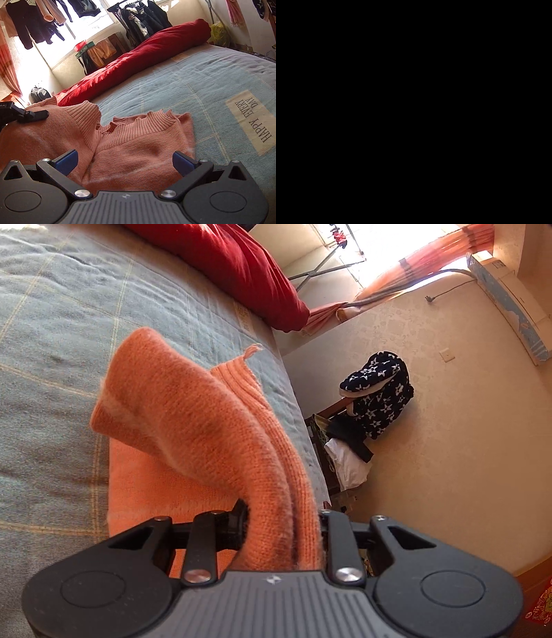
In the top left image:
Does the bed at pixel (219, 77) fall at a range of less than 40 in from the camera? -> yes
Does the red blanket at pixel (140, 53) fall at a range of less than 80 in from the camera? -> yes
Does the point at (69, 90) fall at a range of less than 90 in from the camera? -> yes
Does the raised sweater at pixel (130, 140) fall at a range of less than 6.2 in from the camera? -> no
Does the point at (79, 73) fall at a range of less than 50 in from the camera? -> no
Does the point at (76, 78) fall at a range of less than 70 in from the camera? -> no
